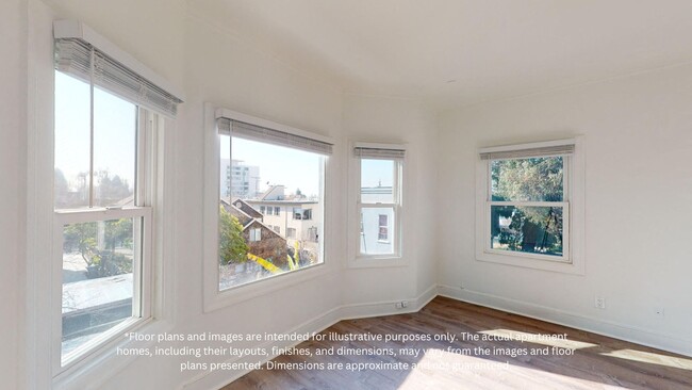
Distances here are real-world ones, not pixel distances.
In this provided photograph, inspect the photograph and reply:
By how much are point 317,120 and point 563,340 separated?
327 centimetres

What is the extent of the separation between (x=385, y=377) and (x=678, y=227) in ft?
9.76

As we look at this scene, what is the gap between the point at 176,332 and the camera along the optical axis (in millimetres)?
1839

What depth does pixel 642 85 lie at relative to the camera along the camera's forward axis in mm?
2824

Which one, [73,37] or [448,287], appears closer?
[73,37]

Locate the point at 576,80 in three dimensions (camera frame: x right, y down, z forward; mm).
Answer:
(2399, -1191, 3039)

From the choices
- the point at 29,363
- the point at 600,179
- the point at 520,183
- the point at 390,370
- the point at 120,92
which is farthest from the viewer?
the point at 520,183

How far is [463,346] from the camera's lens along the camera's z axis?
2738 millimetres

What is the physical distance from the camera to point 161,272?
1.72 meters

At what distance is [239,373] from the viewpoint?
2.25 meters

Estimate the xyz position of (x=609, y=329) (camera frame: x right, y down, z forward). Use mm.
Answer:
(2671, 1365, 2959)

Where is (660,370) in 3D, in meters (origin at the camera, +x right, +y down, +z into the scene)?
(2.56, 1.43, 2.38)

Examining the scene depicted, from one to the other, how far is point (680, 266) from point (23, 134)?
4521 mm

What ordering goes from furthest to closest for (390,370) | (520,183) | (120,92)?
(520,183), (390,370), (120,92)

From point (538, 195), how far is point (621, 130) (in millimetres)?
971

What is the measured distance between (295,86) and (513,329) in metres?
3.35

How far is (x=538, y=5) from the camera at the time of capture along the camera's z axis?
1.87 metres

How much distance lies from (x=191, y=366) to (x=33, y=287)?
1.28 metres

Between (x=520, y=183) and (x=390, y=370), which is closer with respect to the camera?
(x=390, y=370)

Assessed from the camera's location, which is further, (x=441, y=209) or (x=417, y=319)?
(x=441, y=209)

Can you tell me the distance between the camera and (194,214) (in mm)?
1966

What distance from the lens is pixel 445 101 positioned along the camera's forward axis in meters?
3.72

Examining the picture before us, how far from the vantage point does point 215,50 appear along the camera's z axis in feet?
6.82
